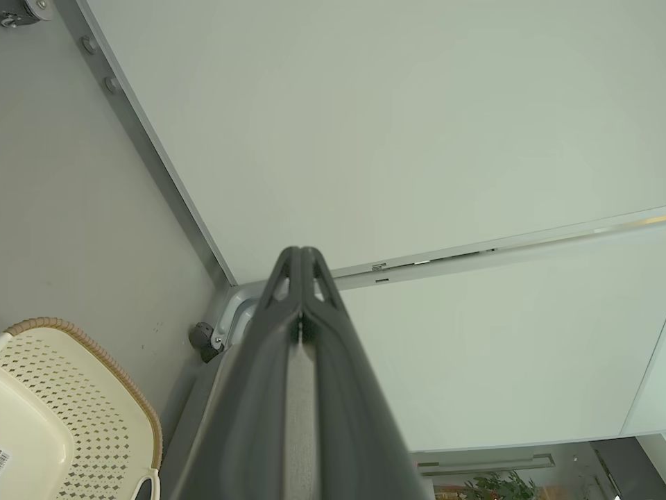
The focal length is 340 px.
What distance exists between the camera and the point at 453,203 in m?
0.804

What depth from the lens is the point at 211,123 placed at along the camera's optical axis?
0.692 meters

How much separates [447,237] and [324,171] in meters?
0.340

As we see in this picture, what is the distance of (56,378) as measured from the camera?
0.404 meters

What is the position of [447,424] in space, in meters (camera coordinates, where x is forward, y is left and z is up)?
(1.318, -0.419, -0.642)

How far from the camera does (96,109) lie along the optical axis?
64.3cm

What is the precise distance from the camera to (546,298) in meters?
0.962

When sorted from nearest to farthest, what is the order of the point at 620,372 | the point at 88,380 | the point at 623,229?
the point at 88,380 → the point at 623,229 → the point at 620,372

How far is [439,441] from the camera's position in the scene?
138.8 centimetres

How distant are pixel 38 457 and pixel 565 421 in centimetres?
153.8

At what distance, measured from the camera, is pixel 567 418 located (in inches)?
50.41

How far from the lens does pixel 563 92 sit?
2.188 ft

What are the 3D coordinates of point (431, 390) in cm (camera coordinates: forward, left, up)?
(120.1, -32.7, -47.2)

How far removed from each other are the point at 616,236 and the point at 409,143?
54.2 cm

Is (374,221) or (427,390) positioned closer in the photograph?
(374,221)

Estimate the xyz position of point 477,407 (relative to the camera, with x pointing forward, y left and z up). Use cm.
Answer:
(125.0, -49.8, -54.7)

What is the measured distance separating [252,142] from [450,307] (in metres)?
0.687

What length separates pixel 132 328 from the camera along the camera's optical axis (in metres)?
0.642

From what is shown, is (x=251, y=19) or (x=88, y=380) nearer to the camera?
(x=88, y=380)

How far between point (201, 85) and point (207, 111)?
0.052 metres

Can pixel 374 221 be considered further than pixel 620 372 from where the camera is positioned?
No

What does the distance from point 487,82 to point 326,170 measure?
0.346 meters

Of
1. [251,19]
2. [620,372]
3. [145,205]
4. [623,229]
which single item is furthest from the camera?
[620,372]
